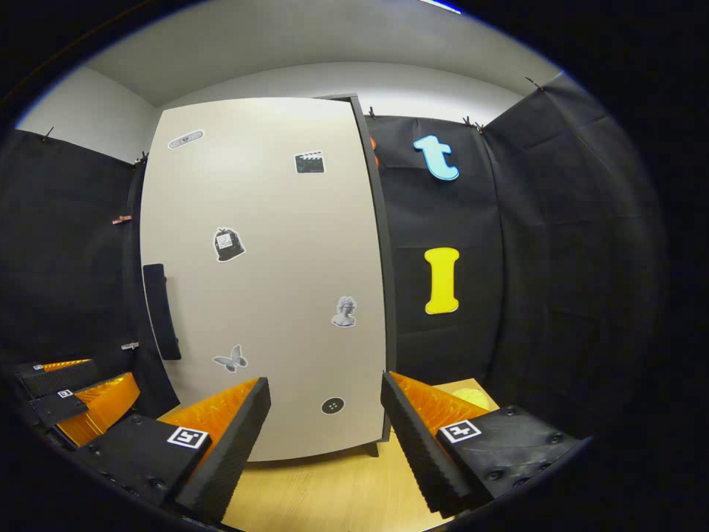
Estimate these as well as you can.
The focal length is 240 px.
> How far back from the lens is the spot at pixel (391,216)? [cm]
106
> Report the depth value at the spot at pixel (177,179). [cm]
28
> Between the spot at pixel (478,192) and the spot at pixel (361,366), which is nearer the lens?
spot at pixel (361,366)
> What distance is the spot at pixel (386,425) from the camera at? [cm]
40
